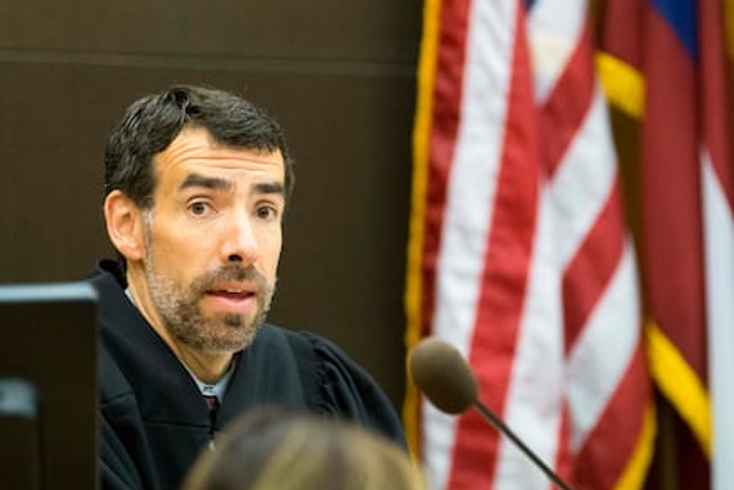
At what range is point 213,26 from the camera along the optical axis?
30.0 feet

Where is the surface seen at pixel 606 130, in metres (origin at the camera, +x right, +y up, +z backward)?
(0.59, 0.28, -9.14)

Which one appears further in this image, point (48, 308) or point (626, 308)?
point (626, 308)

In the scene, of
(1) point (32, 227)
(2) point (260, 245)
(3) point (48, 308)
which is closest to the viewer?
(3) point (48, 308)

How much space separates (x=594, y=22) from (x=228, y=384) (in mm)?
2979

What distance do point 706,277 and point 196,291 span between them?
282 cm

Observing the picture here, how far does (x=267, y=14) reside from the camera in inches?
364

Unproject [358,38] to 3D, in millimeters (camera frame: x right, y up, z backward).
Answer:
(-21, 521, -9379)

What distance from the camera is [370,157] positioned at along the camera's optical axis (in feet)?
30.8

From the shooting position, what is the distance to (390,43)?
9395mm

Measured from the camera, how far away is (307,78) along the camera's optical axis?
30.6 feet

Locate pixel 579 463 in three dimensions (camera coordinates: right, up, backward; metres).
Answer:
(0.52, -0.53, -9.10)

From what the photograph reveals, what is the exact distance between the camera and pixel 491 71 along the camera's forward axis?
8.99 metres

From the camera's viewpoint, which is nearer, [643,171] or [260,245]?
[260,245]

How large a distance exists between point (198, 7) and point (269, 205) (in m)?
2.48

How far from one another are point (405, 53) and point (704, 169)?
0.83 m

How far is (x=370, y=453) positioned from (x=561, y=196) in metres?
6.51

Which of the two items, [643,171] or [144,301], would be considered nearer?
[144,301]

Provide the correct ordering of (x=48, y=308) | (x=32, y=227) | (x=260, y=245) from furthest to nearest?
(x=32, y=227), (x=260, y=245), (x=48, y=308)

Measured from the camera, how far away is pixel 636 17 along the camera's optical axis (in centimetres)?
935

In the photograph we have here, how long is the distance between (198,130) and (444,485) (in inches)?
91.7

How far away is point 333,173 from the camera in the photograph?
936 centimetres

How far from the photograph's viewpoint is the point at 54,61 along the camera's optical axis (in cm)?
888
